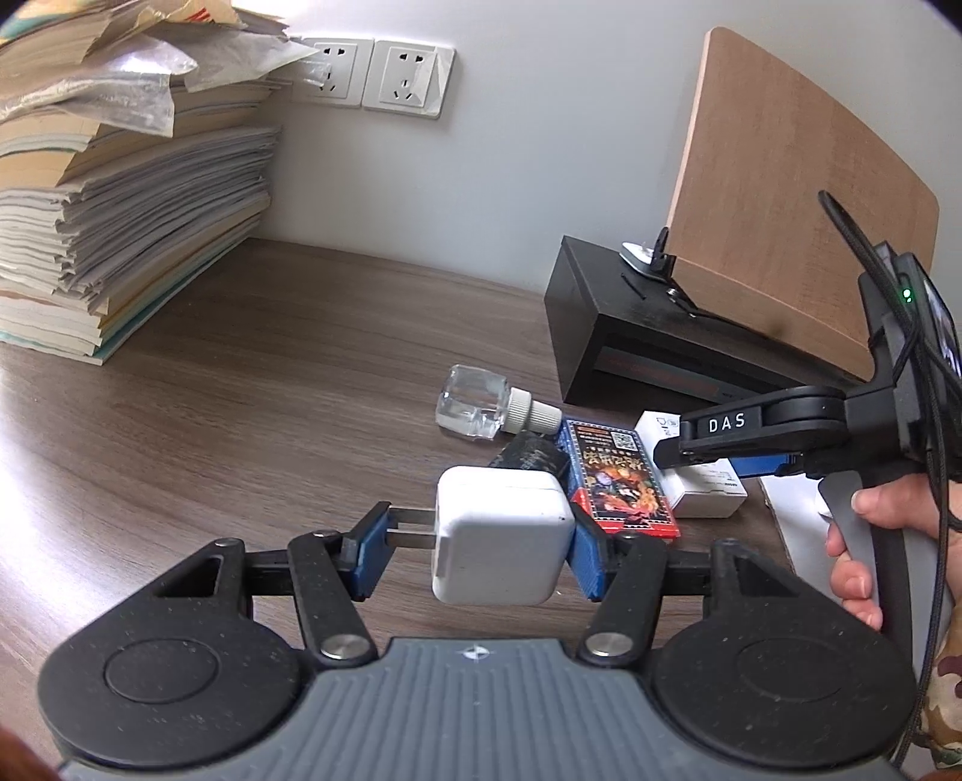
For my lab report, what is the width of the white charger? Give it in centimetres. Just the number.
4.0

